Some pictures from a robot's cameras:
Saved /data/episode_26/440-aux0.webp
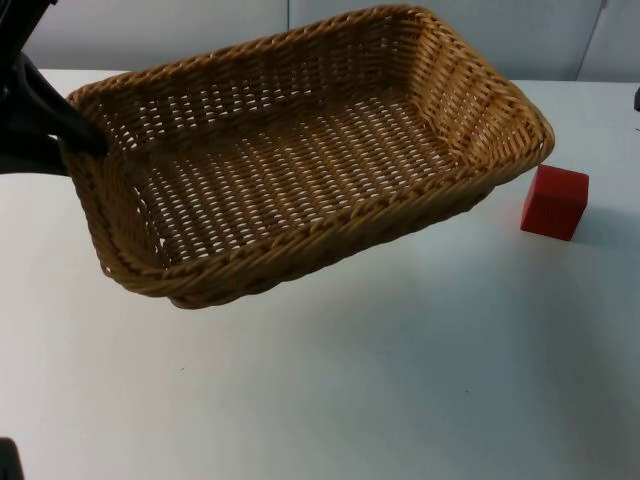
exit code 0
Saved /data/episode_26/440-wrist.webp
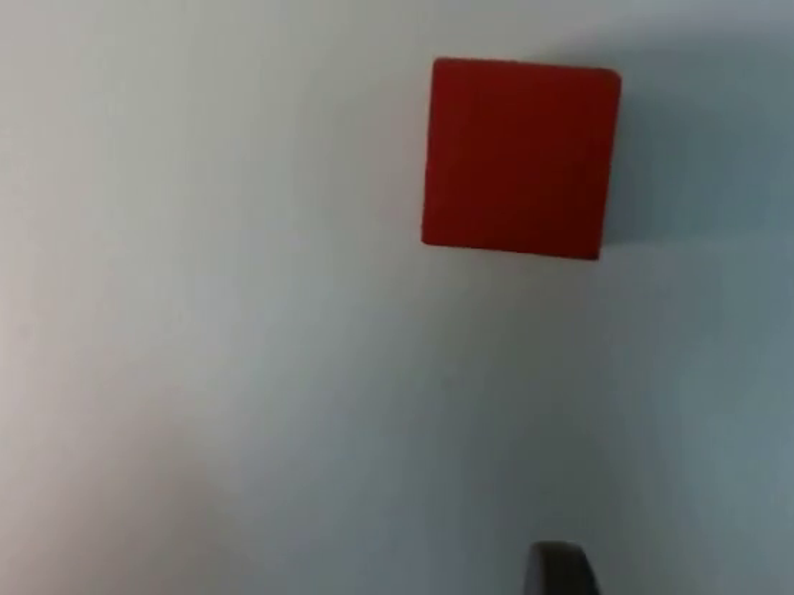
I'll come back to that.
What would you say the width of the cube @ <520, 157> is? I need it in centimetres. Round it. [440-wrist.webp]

approx. 5 centimeters

